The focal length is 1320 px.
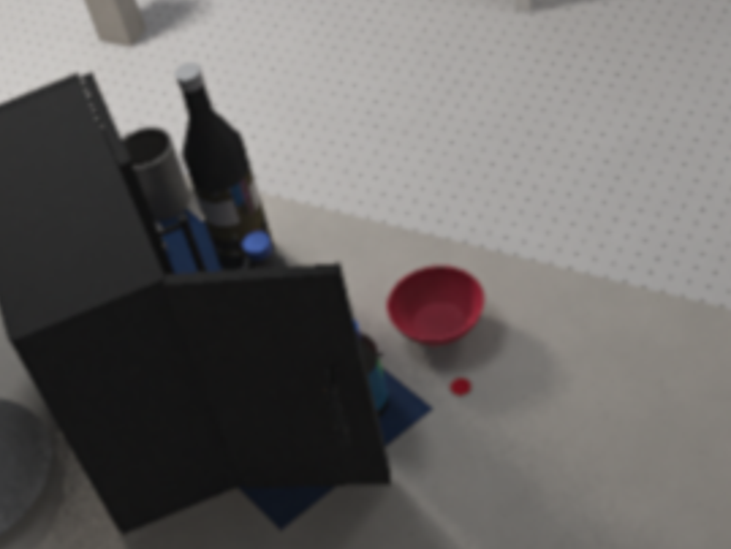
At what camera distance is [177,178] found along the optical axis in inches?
68.23

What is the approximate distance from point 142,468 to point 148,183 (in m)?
0.472

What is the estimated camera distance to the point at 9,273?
1.237 meters

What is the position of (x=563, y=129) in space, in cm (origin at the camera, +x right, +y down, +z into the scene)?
(40.9, -29.9, 282.8)

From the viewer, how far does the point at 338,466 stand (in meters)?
1.402

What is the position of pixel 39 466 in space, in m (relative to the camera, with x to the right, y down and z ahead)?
(-0.380, 0.222, 1.498)

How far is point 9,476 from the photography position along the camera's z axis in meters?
1.506

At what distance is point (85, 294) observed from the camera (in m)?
1.202

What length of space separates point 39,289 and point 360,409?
34.0 centimetres

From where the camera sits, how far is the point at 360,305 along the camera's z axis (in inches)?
63.26

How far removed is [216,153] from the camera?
1.524 m

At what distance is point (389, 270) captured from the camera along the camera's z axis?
1.638 m

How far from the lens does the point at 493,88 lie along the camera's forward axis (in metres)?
2.948

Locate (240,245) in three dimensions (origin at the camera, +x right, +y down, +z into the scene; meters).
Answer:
(-0.154, -0.035, 1.626)

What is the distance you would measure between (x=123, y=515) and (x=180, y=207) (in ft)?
1.630
